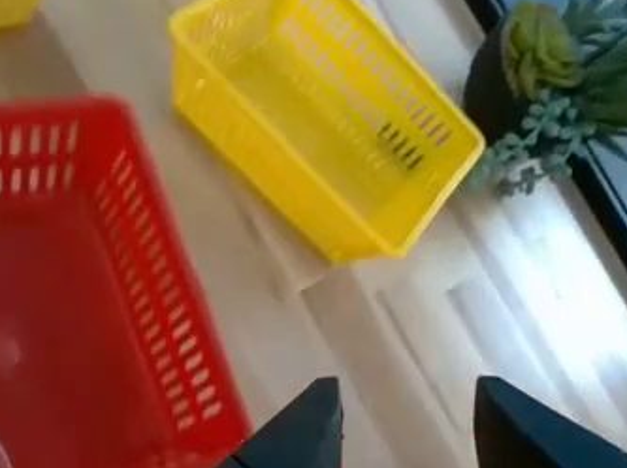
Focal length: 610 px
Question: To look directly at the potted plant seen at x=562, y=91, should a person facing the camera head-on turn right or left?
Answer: left

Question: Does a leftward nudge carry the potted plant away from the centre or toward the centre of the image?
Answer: toward the centre

